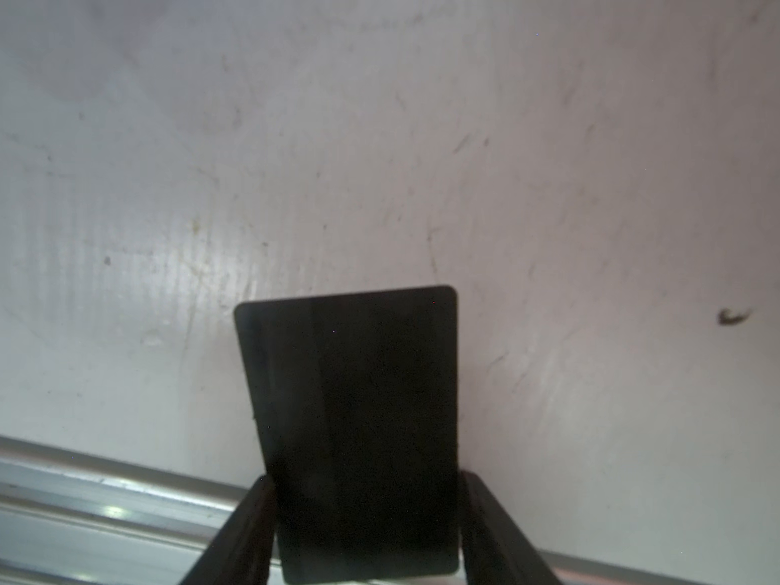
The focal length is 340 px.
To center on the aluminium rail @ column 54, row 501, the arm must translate left.
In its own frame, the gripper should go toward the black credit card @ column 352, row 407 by 0.1 centimeters to the left and 2.8 centimeters up.
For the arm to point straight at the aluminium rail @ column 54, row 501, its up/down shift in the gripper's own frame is 0.8 centimeters down.
